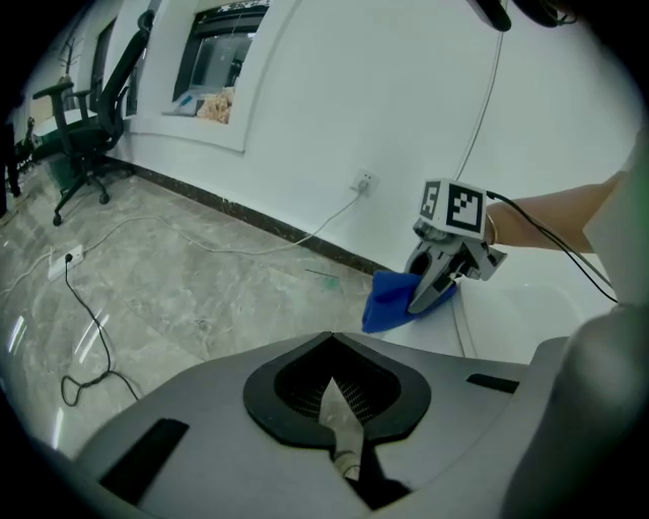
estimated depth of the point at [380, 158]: 19.5in
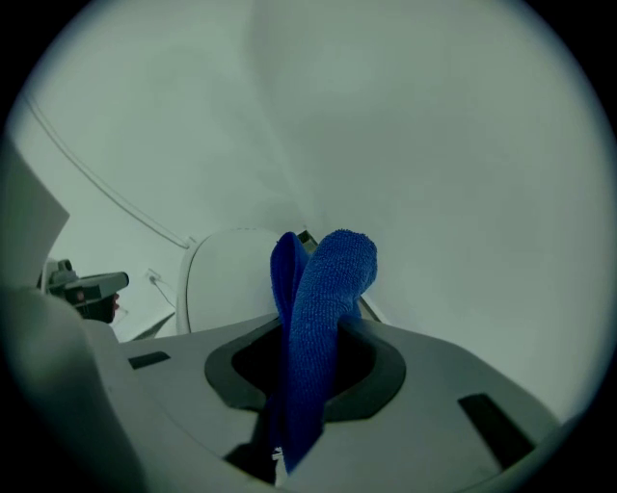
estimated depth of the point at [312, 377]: 2.5in
